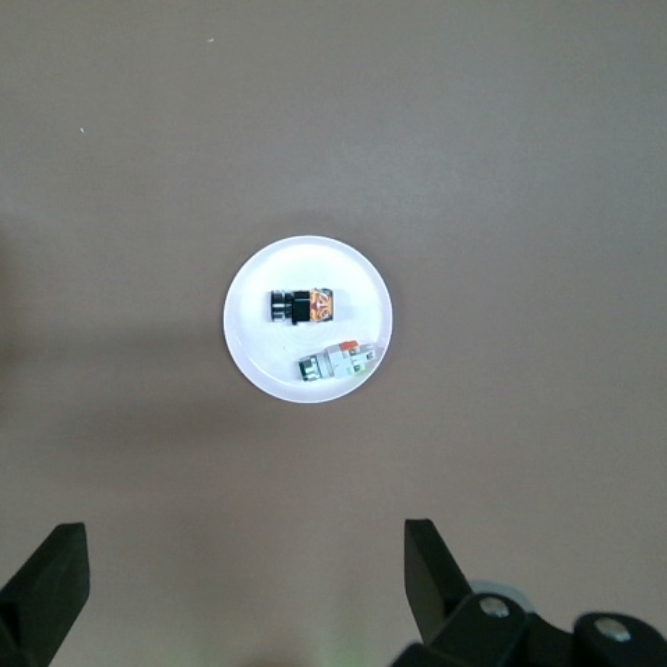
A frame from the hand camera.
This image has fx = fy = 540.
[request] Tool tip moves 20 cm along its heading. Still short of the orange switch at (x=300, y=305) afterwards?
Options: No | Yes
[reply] Yes
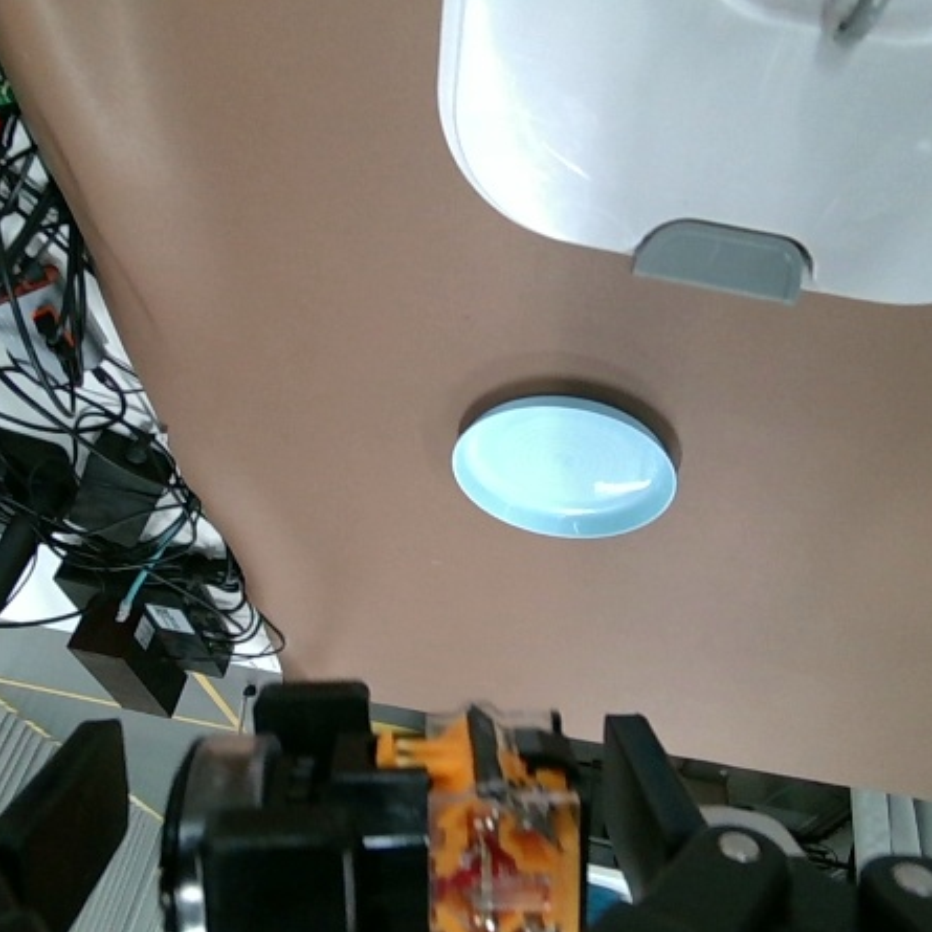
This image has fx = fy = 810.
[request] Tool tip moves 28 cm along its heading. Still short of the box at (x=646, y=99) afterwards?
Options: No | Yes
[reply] No
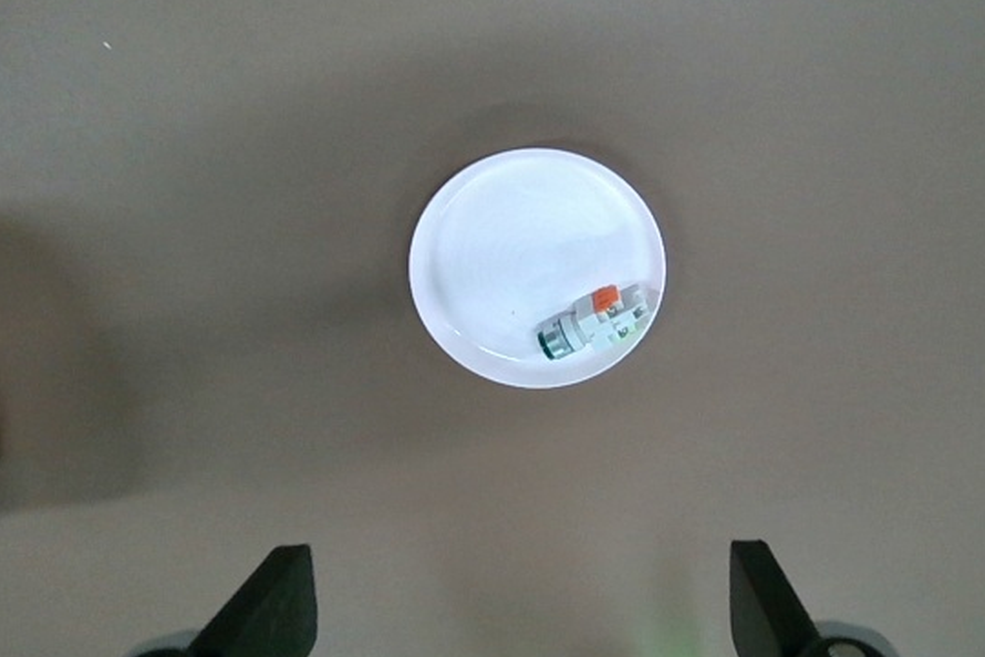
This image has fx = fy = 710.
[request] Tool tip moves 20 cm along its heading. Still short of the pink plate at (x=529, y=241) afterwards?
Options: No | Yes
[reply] Yes
